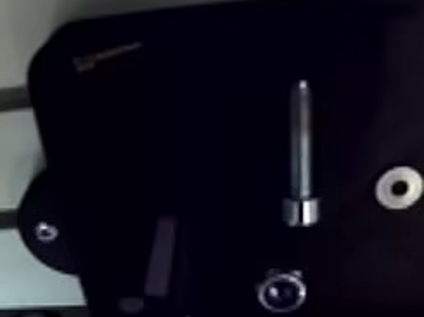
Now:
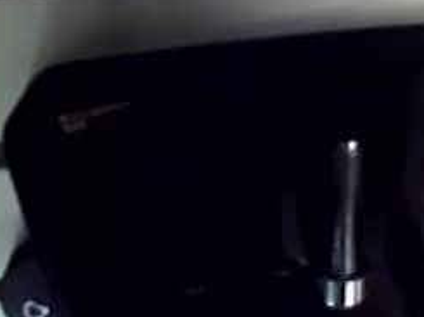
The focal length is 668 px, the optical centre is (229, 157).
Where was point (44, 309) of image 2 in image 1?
[54, 230]
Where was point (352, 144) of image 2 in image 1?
[303, 83]
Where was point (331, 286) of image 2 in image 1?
[290, 206]
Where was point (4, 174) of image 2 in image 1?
[24, 114]
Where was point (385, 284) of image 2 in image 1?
[340, 212]
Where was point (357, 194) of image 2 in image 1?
[310, 127]
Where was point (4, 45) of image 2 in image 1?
[29, 7]
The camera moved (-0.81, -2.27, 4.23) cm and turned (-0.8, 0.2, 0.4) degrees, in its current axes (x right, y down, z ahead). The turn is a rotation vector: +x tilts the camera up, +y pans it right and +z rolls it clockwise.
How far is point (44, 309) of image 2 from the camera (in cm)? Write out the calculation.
Same point in image 1: (54, 230)
Lens distortion: too large to triangulate
Depth: about 19.8 cm
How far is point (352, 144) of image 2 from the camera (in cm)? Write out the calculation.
Same point in image 1: (303, 83)
Lens distortion: small
Corrected for the turn = (303, 83) rotated by (0.8, -0.2, -0.4) degrees = (300, 73)
Shift in y = 73 - 144 = -71 px
Pixels from centre = 73 - 157 = -84 px
Depth = (focal length * move down - pixels from centre * move ahead) / shift = (668 * (-2.27) - (-84) * 4.23) / (-71) = (-1516.36 - (-355.32)) / (-71) = -1161.04 / (-71) = 16.4 cm
